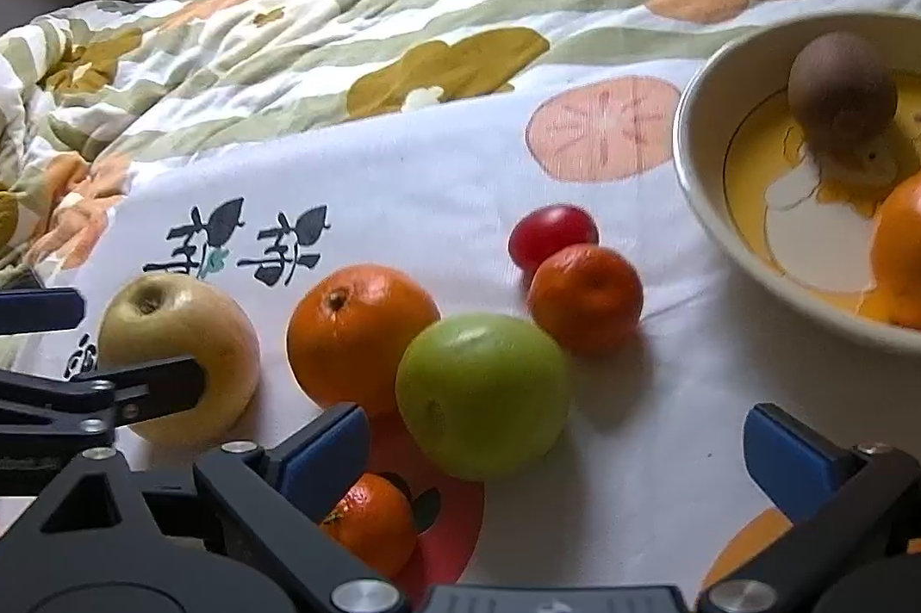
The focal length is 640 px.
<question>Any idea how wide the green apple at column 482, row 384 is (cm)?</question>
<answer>About 5.5 centimeters.</answer>
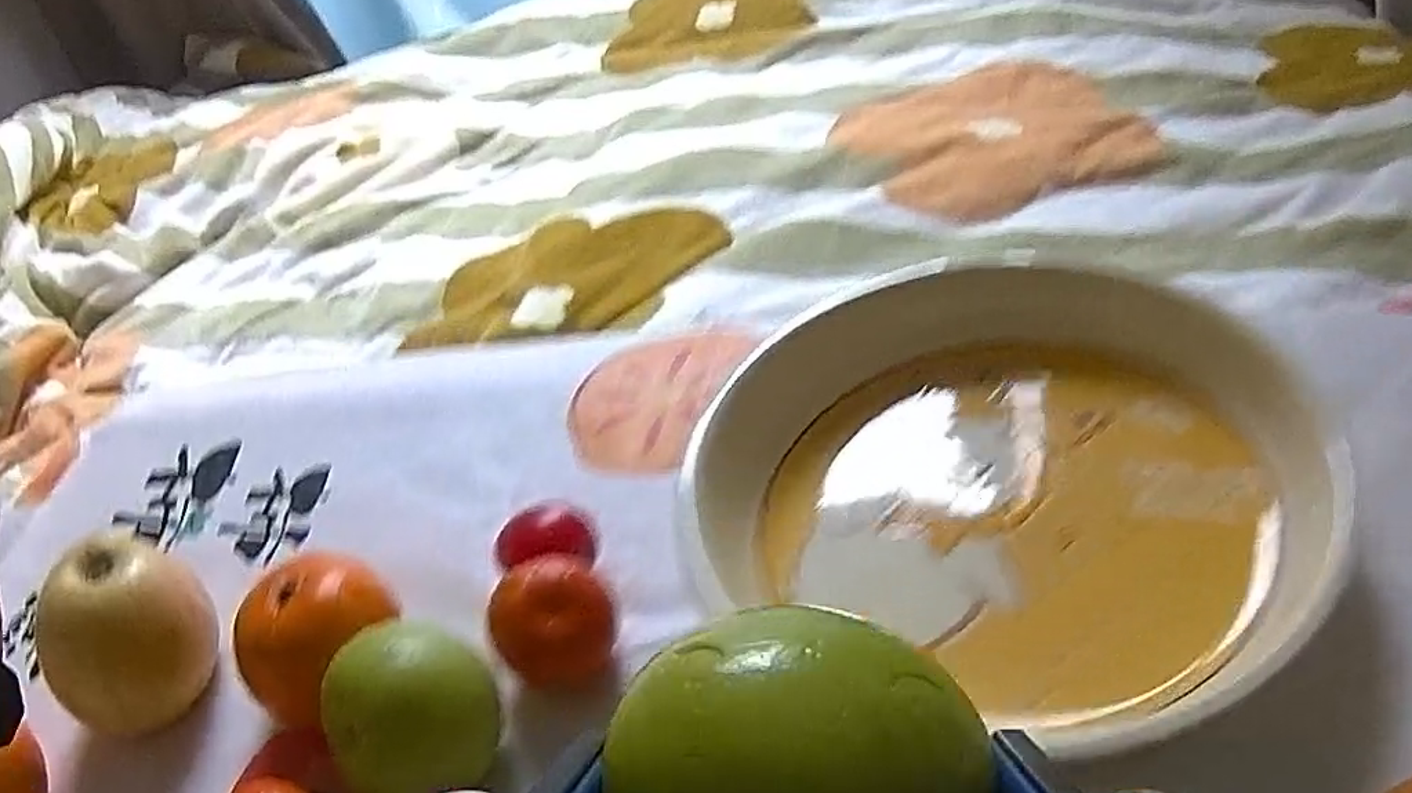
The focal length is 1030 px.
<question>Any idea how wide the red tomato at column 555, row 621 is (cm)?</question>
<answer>About 3.9 centimeters.</answer>
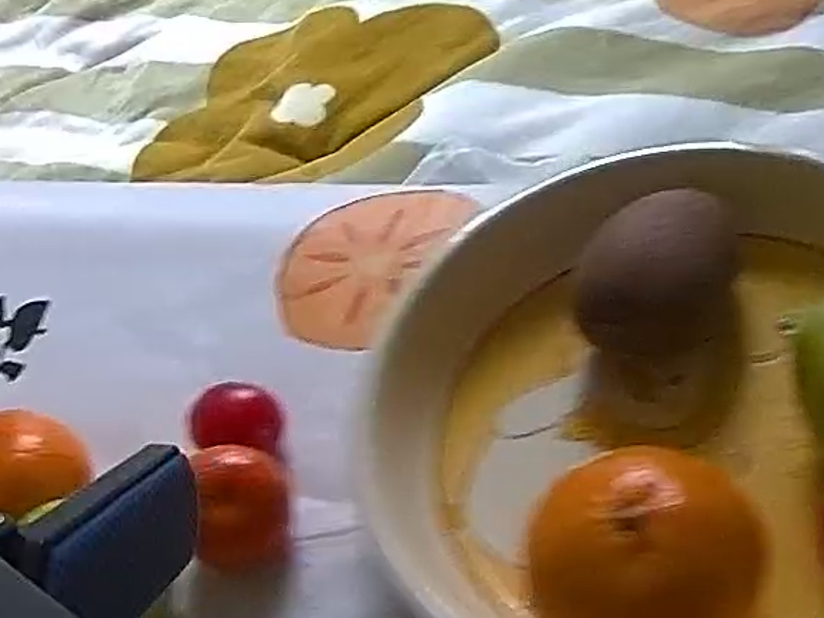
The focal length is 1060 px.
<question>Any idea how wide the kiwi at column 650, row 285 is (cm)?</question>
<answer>About 5.1 centimeters.</answer>
